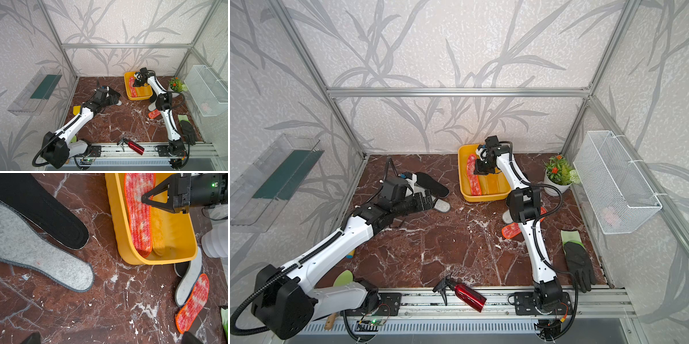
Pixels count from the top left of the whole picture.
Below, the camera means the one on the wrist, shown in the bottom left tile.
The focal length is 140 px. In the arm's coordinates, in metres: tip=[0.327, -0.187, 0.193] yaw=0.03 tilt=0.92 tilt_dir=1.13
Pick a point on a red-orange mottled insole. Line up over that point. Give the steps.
Red-orange mottled insole: pixel (139, 227)
Where the gripper would land: (58, 322)
Gap right in the picture ≈ 0.160 m
Gap up in the picture ≈ 0.199 m
Picture right, in the arm's axes = (cos(yaw), sin(yaw)) = (cos(0.03), sin(0.03)) = (1.000, 0.030)
Picture up, in the arm's axes = (-sin(yaw), cos(yaw)) = (-0.030, 1.000)
Move = gap right · picture right + gap up · picture up = 0.160 · (1.000, 0.030) + 0.199 · (-0.030, 1.000) = (0.154, 0.204) m
Goal = tip + move = (0.327, -0.187) + (0.154, 0.204) = (0.481, 0.017) m
Length of the move = √(0.154² + 0.204²) = 0.256 m
Lined up before the move (within 0.02 m)? 0.256 ≥ 0.02, so no
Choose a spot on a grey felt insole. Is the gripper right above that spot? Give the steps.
Grey felt insole: pixel (10, 238)
Where the gripper would land: (58, 322)
Gap right in the picture ≈ -0.090 m
Gap up in the picture ≈ 0.123 m
Picture right, in the arm's axes = (cos(yaw), sin(yaw)) = (cos(0.03), sin(0.03)) = (1.000, 0.030)
Picture up, in the arm's axes = (-sin(yaw), cos(yaw)) = (-0.030, 1.000)
Move = gap right · picture right + gap up · picture up = -0.090 · (1.000, 0.030) + 0.123 · (-0.030, 1.000) = (-0.094, 0.120) m
Goal = tip + move = (0.327, -0.187) + (-0.094, 0.120) = (0.233, -0.067) m
Length of the move = √((-0.094)² + 0.120²) = 0.152 m
Lined up (within 0.02 m)? 0.152 ≥ 0.02, so no
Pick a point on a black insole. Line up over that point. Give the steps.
Black insole: pixel (25, 194)
Where the gripper would land: (58, 322)
Gap right in the picture ≈ -0.083 m
Gap up in the picture ≈ 0.206 m
Picture right, in the arm's axes = (cos(yaw), sin(yaw)) = (cos(0.03), sin(0.03)) = (1.000, 0.030)
Picture up, in the arm's axes = (-sin(yaw), cos(yaw)) = (-0.030, 1.000)
Move = gap right · picture right + gap up · picture up = -0.083 · (1.000, 0.030) + 0.206 · (-0.030, 1.000) = (-0.089, 0.204) m
Goal = tip + move = (0.327, -0.187) + (-0.089, 0.204) = (0.238, 0.017) m
Length of the move = √((-0.089)² + 0.204²) = 0.223 m
Lined up before the move (within 0.02 m)? 0.223 ≥ 0.02, so no
